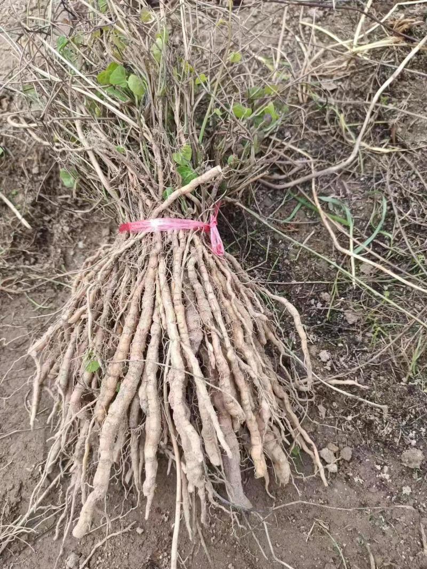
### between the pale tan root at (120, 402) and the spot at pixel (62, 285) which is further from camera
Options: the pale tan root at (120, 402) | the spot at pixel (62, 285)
the spot at pixel (62, 285)

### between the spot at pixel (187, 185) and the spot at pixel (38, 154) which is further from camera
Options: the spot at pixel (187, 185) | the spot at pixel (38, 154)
the spot at pixel (38, 154)

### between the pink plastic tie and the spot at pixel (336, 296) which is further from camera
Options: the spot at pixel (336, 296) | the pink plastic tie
the spot at pixel (336, 296)

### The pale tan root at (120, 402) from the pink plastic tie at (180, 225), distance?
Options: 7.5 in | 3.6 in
7.5 in

